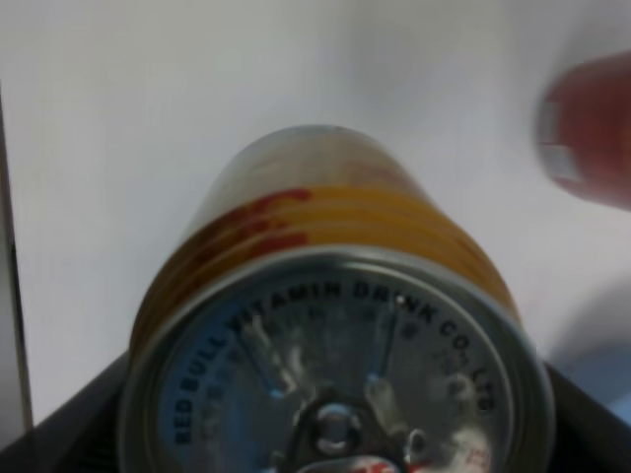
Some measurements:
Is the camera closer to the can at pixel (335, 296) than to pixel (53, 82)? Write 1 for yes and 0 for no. 1
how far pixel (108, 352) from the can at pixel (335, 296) 9.1 in
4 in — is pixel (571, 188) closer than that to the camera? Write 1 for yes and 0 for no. 0
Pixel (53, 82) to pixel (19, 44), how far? 0.8 in
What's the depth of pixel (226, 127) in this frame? 10.7 in
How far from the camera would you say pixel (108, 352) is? 11.3 in
